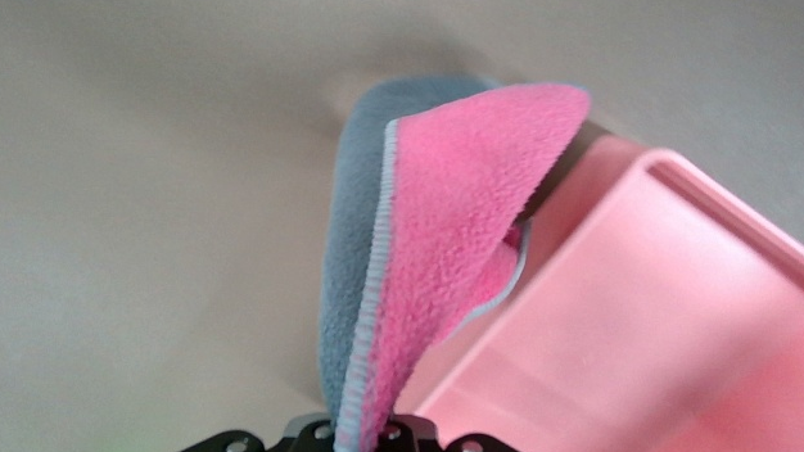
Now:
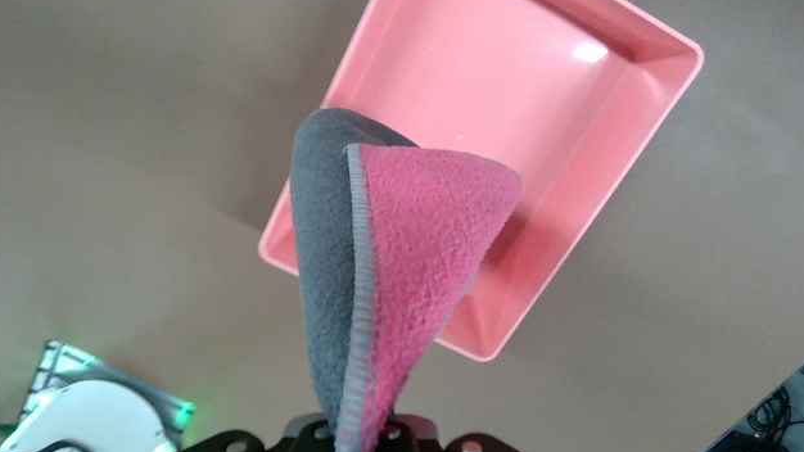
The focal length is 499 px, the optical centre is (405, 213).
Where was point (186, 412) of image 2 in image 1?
out of view
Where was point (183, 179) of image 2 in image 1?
[249, 348]
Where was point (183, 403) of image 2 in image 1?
out of view
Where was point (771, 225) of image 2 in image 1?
out of view
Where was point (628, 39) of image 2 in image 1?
out of view
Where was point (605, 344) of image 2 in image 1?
out of view
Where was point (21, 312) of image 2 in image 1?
[41, 450]
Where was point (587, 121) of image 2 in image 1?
[749, 358]
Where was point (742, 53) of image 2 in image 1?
out of view
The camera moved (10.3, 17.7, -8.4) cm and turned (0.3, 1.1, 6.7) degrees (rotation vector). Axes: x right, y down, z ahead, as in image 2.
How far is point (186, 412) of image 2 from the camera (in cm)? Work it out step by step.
Match in image 1: out of view, so can't triangulate
Estimated depth ≈ 64.1 cm
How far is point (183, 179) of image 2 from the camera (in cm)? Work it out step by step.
Match in image 1: (249, 348)
Lens distortion: small
Without the rotation = (249, 348) rotated by (-0.3, -1.1, -6.7) degrees = (255, 370)
Disparity in y = 370 − 179 = 191 px
Pixels from centre = 370 − 213 = 157 px
Depth = (focal length × move down − pixels from centre × move ahead) ÷ disparity = (499 × 17.7 − 157 × (-8.4)) ÷ 191 = (8832.3 − (-1318.8)) ÷ 191 = 10151.1 ÷ 191 = 53.1 cm
